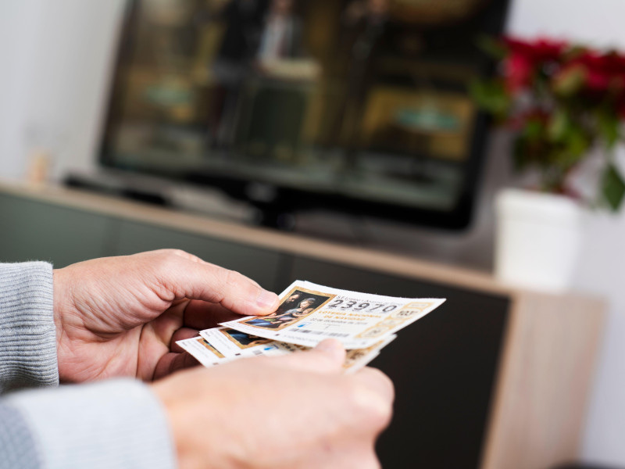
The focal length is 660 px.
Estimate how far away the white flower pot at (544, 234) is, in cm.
131.5
